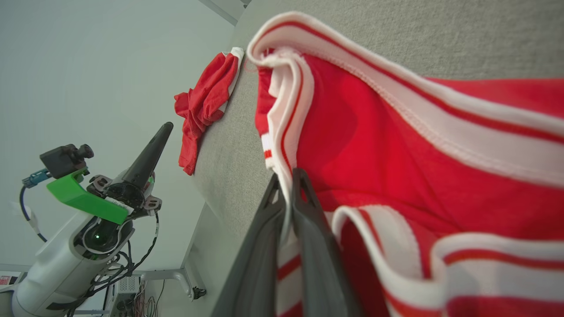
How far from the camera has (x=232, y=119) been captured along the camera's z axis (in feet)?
1.138

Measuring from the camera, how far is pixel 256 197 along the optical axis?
0.814 ft

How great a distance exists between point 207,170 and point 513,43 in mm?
383

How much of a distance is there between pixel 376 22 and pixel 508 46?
0.093m

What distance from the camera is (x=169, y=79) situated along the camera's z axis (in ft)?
2.836

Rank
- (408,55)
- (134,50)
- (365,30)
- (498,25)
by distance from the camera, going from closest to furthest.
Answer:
(498,25), (408,55), (365,30), (134,50)

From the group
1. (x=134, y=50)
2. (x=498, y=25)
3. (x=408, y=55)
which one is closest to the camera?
(x=498, y=25)

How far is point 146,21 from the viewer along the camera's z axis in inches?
30.47

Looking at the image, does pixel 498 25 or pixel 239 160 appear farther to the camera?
pixel 239 160

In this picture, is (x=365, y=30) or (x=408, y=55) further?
(x=365, y=30)

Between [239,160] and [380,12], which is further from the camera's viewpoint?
[239,160]

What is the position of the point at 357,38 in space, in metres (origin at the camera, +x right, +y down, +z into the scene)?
(0.063, -0.099, 0.180)

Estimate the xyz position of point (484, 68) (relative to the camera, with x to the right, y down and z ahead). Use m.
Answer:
(0.105, -0.046, 0.109)

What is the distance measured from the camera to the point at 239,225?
0.266 meters

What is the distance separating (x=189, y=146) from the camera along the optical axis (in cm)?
46.8

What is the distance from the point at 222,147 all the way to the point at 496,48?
1.070 ft

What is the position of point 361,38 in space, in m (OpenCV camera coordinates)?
(0.066, -0.098, 0.177)

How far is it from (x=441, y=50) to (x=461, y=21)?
0.019 meters

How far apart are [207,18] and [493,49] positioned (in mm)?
990

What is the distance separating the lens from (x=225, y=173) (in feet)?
1.066

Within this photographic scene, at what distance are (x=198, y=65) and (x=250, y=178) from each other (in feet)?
2.648

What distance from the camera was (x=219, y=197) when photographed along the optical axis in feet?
1.073

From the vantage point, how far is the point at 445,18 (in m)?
0.131
